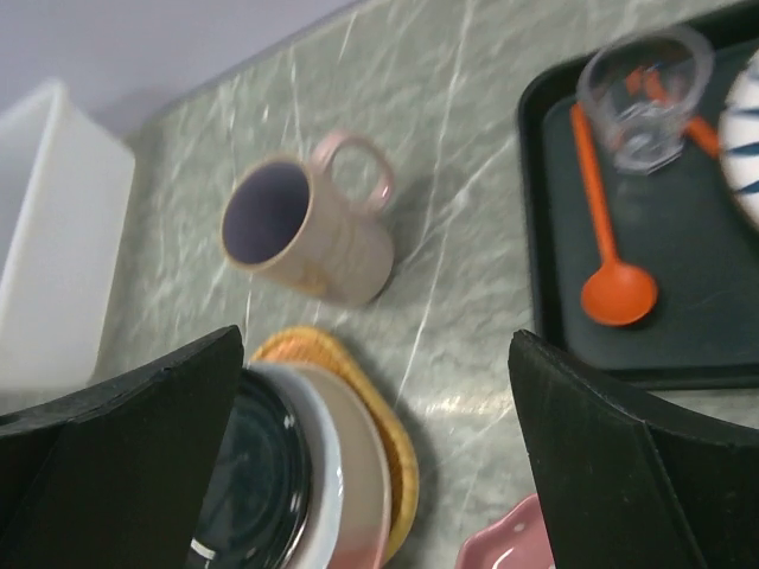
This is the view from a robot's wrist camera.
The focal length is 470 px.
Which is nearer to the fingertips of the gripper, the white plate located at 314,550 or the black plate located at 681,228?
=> the white plate
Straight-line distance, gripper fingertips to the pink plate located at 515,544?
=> approx. 20.5 cm
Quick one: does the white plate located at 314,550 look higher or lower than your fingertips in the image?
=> lower
